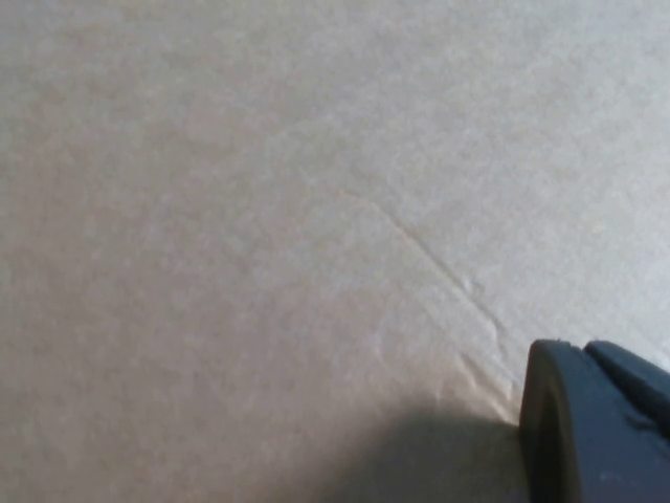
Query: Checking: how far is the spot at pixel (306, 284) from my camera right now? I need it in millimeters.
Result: 167 mm
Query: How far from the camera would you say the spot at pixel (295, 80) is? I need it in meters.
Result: 0.206 m
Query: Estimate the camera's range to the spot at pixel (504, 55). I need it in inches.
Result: 9.5 in
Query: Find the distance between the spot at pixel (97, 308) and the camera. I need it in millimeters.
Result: 150 mm
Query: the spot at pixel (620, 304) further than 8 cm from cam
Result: yes
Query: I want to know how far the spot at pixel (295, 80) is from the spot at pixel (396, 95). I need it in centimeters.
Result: 3.4 cm
